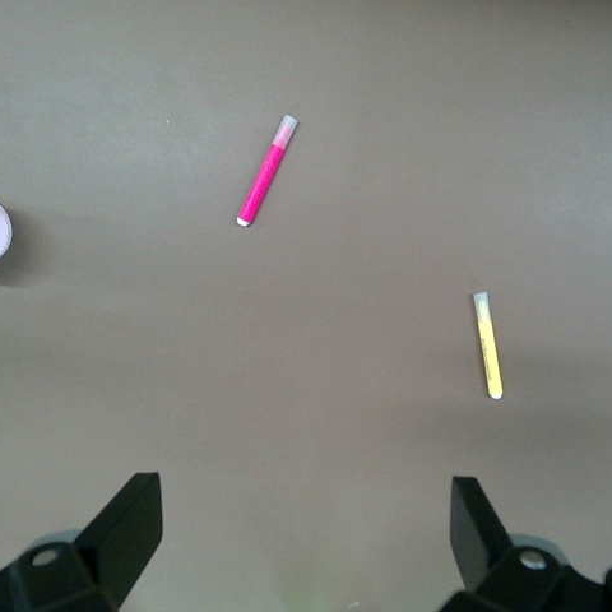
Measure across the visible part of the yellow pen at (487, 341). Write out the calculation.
Actual size ≈ 13.2 cm
Edge pixels: (480, 294), (496, 398)
Size in pixels = √((496 - 480)² + (398 - 294)²) = 105 px
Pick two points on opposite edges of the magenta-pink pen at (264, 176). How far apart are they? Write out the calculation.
Actual size ≈ 13.3 cm
Edge pixels: (242, 224), (291, 118)
Size in pixels = √((291 - 242)² + (224 - 118)²) = 117 px
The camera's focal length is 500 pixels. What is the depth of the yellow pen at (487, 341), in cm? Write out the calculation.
Depth = focal length · actual size / size in pixels = 500 · 13.2 / 105 = 62.9 cm
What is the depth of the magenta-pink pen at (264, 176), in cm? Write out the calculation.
Depth = focal length · actual size / size in pixels = 500 · 13.3 / 117 = 56.8 cm
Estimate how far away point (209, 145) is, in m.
0.57
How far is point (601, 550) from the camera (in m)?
0.65
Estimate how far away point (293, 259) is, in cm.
58.8
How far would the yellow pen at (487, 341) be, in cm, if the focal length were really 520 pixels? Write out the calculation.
Depth = focal length · actual size / size in pixels = 520 · 13.2 / 105 = 65.4 cm
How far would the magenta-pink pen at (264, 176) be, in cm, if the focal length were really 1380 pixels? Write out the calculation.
Depth = focal length · actual size / size in pixels = 1380 · 13.3 / 117 = 156.9 cm
